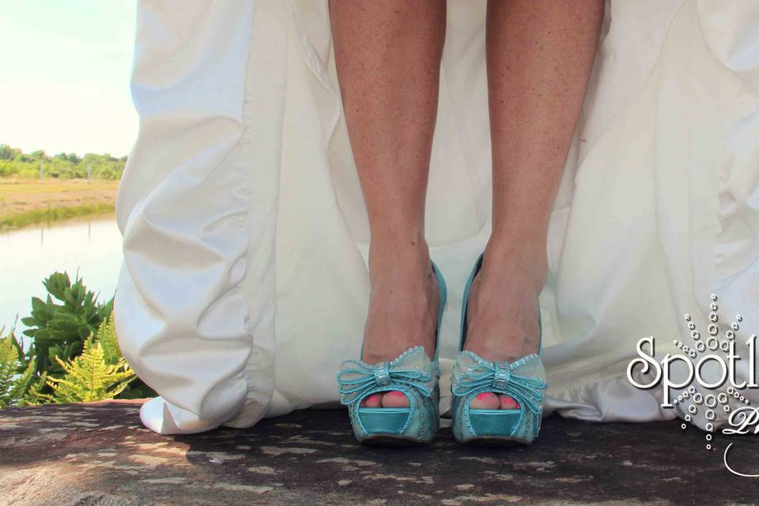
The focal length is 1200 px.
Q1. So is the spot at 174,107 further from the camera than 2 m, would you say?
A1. no

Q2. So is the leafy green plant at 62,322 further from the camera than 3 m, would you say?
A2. no

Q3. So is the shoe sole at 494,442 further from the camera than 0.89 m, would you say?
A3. yes

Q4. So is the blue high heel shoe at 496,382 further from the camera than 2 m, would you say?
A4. no

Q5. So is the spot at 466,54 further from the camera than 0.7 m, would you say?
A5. yes

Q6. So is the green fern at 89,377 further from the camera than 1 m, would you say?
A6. yes

